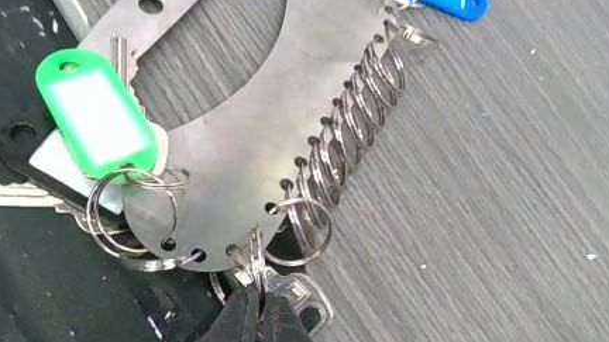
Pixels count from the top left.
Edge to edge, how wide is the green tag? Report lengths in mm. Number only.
22
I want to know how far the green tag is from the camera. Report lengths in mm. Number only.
150
